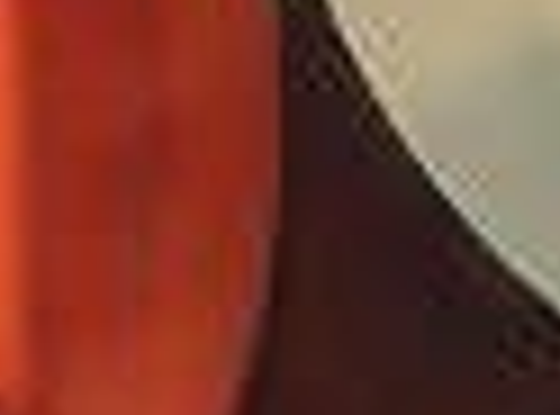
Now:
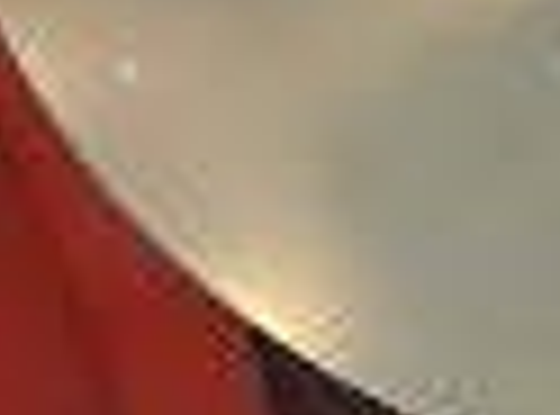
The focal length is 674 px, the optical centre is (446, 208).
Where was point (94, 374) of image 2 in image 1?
[147, 177]
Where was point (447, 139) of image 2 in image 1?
out of view
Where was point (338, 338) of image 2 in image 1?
[466, 176]
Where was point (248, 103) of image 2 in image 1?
out of view
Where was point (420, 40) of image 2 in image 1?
out of view
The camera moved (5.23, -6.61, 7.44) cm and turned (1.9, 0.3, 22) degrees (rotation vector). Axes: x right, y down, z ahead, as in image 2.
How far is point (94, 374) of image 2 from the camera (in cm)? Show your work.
Match in image 1: (147, 177)
Lens distortion: too large to triangulate
Depth ≈ 74.3 cm
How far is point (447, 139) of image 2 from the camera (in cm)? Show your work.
Match in image 1: out of view, so can't triangulate
Depth ≈ 27.1 cm
